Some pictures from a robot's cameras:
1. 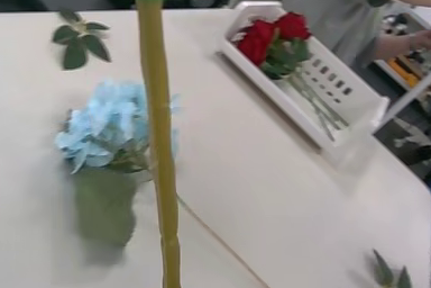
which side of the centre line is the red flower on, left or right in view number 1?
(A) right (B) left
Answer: A
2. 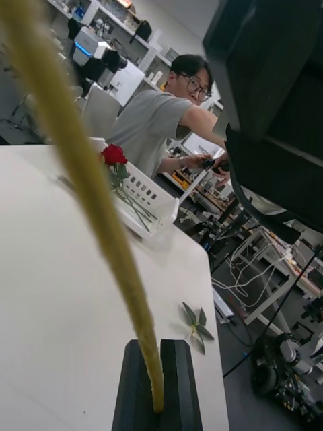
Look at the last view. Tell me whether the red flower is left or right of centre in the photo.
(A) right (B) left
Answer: B
